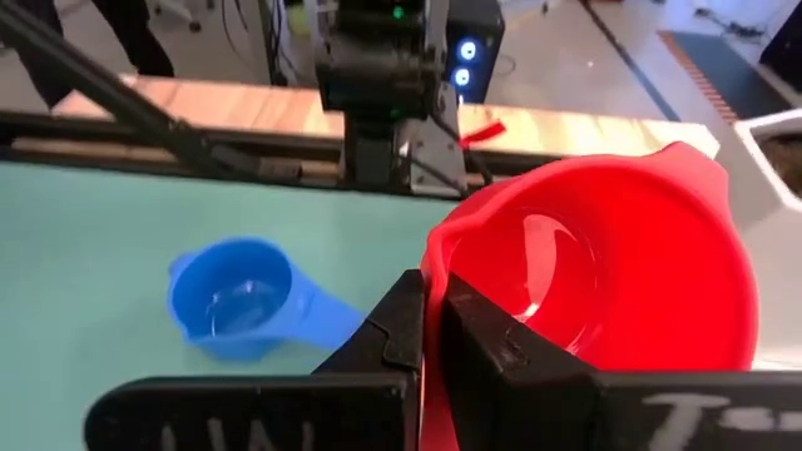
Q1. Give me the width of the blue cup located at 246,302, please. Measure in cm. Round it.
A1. approx. 10 cm

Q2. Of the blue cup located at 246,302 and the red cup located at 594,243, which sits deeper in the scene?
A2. the blue cup

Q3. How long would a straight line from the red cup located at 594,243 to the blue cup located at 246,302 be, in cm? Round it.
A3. approx. 24 cm

